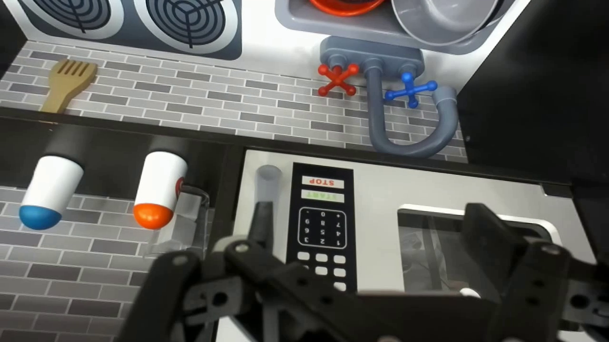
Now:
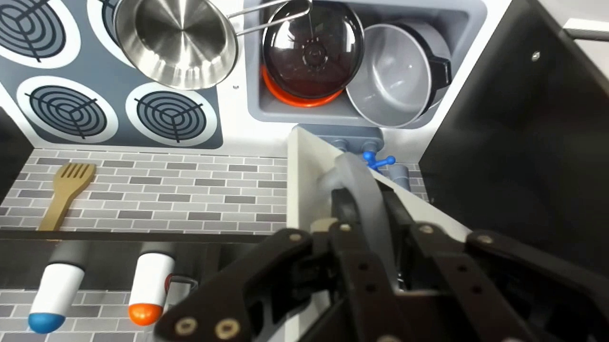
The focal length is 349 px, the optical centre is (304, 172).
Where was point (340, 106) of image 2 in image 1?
[381, 19]
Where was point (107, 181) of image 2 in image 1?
[110, 83]
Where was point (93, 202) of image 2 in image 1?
[94, 104]
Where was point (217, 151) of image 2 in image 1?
[233, 63]
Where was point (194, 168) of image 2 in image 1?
[207, 79]
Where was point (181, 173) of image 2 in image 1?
[192, 83]
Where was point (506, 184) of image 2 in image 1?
[574, 113]
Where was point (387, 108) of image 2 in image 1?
[434, 26]
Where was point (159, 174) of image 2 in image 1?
[168, 81]
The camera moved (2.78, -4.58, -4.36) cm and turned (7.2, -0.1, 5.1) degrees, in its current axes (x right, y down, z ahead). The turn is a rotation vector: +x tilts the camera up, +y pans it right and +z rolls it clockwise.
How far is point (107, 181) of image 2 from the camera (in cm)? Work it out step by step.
Same point in image 1: (110, 83)
Lens distortion: small
With the camera's turn undone = (110, 83) rotated by (-7.2, 0.1, -5.1) degrees = (110, 146)
Shift in y = 146 - 181 = -35 px
Pixels from centre = 146 - 172 = -26 px
Depth = (focal length * move down - pixels from centre * move ahead) / shift = (349 * (-4.58) - (-26) * (-4.36)) / (-35) = (-1598.42 - 113.36) / (-35) = -1711.78 / (-35) = 48.9 cm
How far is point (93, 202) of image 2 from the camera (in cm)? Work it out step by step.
Same point in image 1: (94, 104)
Lens distortion: small
With the camera's turn undone = (94, 104) rotated by (-7.2, 0.1, -5.1) degrees = (94, 167)
Shift in y = 167 - 202 = -35 px
Pixels from centre = 167 - 172 = -5 px
Depth = (focal length * move down - pixels from centre * move ahead) / shift = (349 * (-4.58) - (-5) * (-4.36)) / (-35) = (-1598.42 - 21.8) / (-35) = -1620.22 / (-35) = 46.3 cm
